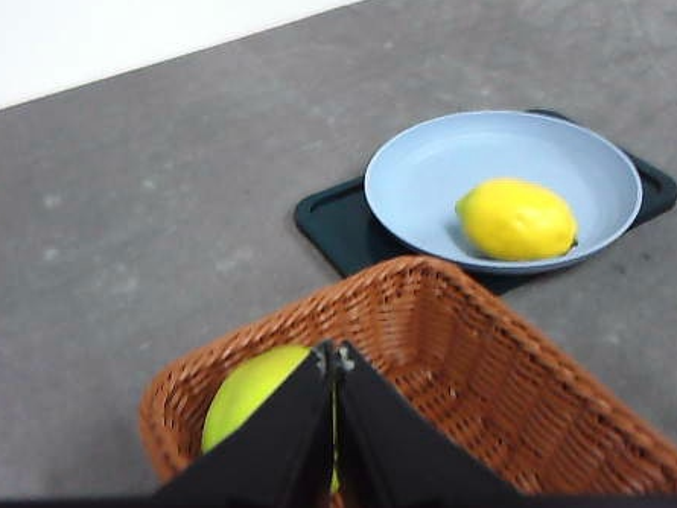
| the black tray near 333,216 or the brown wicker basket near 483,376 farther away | black tray |
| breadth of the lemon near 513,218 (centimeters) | 7.4 |
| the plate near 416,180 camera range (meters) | 0.569 |
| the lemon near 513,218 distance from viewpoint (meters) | 0.450 |
